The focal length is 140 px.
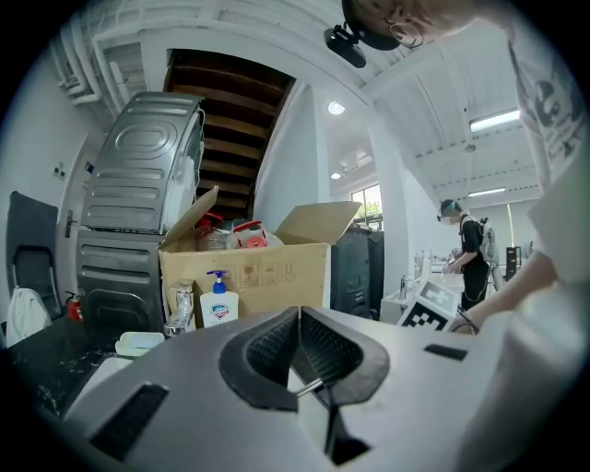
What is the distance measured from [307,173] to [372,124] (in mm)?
1288

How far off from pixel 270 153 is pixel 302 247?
1892 mm

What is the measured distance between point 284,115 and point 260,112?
0.448 metres

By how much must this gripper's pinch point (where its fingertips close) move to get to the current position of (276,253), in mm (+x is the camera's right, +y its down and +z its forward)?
(-66, -3, 292)

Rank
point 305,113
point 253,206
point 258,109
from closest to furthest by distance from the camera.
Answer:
point 305,113, point 258,109, point 253,206

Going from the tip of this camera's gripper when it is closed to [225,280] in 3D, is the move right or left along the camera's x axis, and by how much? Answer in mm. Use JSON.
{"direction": "left", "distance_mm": 197}

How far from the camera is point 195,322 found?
0.898 ft

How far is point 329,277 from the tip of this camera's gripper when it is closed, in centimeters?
76.4

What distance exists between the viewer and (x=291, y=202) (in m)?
1.133

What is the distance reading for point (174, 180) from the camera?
531 millimetres

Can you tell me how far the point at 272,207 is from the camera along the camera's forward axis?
1534mm

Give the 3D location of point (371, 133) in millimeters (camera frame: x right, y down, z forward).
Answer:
(909, -1231, 1317)

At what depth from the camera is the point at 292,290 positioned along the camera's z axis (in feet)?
1.439

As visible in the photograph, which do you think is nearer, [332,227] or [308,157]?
[332,227]

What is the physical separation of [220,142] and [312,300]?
1873mm

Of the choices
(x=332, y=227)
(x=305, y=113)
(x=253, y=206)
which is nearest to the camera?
(x=332, y=227)

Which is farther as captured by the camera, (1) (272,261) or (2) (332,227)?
(2) (332,227)

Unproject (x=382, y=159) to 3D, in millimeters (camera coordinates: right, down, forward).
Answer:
(927, -820, 1247)

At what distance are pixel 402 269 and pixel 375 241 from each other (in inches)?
16.87

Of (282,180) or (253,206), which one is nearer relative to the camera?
(282,180)

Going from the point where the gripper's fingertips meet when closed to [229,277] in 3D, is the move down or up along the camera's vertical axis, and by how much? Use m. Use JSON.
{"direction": "down", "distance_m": 0.060}

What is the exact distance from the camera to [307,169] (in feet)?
3.113

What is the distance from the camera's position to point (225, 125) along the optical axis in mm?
1173

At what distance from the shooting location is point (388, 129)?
117.6 cm

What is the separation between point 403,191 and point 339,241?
81.3cm

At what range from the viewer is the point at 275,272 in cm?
40.4

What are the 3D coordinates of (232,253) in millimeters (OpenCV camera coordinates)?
(-168, 48, 349)
